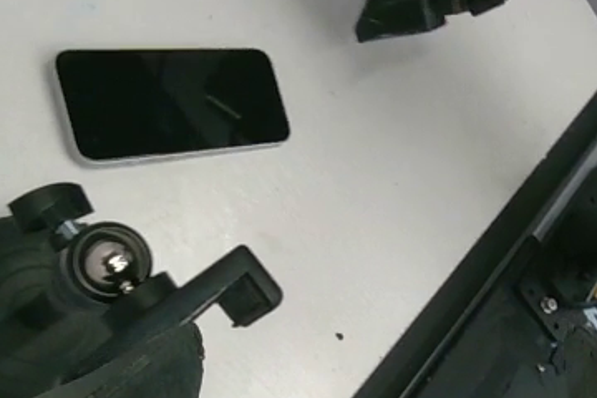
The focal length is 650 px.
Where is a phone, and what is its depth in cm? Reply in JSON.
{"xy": [136, 103], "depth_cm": 39.6}
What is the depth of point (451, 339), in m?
0.51
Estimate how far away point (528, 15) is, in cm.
65.2
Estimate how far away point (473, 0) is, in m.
0.43
